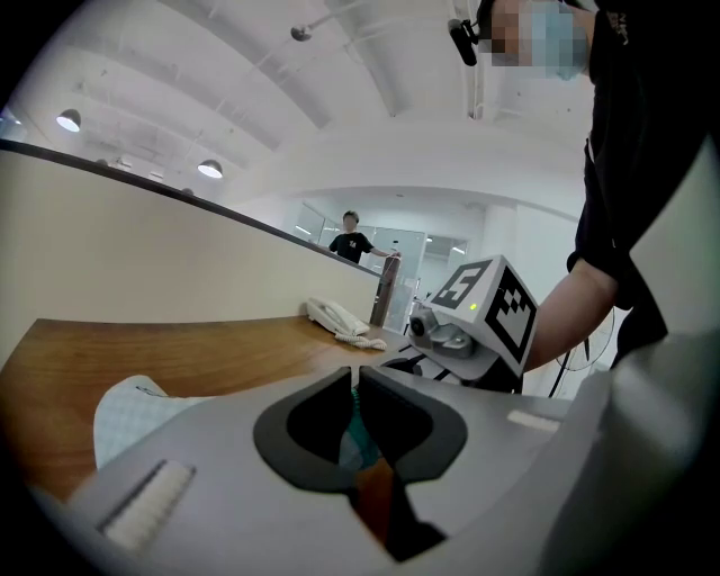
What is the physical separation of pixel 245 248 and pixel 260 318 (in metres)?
0.21

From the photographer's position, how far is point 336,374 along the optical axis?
3.76 inches

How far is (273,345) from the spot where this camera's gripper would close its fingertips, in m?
0.31

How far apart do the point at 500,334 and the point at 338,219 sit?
16.062 ft

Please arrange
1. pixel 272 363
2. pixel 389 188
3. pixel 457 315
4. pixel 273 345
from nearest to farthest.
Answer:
pixel 457 315
pixel 272 363
pixel 273 345
pixel 389 188

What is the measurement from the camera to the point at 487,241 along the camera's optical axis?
257.7 cm

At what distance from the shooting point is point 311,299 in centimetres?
59.4

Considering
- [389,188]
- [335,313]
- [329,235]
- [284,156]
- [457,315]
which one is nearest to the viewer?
[457,315]

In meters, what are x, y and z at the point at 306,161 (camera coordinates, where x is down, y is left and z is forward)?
(-2.363, 0.927, 2.781)

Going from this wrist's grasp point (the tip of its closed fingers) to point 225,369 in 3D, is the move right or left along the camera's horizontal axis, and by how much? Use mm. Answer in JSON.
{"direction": "left", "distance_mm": 212}

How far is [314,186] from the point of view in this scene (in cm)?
260.8

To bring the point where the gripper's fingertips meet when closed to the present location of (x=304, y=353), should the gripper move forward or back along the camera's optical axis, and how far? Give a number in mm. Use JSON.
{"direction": "forward", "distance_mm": 242}

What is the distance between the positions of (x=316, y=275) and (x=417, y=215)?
12.358 feet

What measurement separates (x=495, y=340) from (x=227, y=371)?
327mm

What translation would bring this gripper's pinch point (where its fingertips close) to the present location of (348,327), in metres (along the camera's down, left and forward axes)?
(0.081, 0.028, 0.396)

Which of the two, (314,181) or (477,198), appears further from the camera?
(314,181)

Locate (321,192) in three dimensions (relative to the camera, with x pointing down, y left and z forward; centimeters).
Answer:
(-156.9, 57.8, 268.3)

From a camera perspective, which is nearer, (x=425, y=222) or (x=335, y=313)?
(x=335, y=313)

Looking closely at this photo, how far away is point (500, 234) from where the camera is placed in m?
1.96

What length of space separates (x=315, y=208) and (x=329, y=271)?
12.910ft

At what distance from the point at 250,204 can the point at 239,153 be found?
150.7 cm

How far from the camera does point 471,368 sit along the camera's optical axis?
9.1 centimetres

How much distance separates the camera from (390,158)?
6.689 ft

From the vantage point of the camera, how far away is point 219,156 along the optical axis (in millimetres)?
2889

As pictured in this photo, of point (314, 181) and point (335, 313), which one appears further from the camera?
point (314, 181)

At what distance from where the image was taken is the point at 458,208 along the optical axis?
325.5 centimetres

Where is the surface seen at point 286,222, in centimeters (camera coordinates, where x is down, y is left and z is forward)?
(-136.1, 150.5, 345.8)
